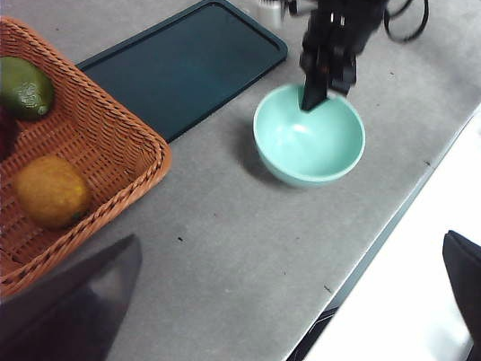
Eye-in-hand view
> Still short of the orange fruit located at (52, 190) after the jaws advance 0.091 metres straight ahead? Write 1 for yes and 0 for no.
1
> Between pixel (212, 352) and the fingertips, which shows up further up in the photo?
The fingertips are further up in the photo.
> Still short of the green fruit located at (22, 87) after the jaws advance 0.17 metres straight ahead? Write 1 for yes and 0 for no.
1
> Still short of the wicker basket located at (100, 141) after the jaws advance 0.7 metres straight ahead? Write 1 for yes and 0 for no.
0
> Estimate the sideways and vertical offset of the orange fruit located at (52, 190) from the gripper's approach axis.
You'd move 216 millimetres to the left and 94 millimetres down.
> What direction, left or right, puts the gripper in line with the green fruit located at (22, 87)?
Left!
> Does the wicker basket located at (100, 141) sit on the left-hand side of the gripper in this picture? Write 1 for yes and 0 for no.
1
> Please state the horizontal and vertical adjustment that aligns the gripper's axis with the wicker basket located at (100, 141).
To line the gripper up with the wicker basket located at (100, 141) in its own frame, it should move 211 millimetres to the left and 80 millimetres down.
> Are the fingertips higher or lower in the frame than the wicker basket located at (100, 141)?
The fingertips are lower in the frame.
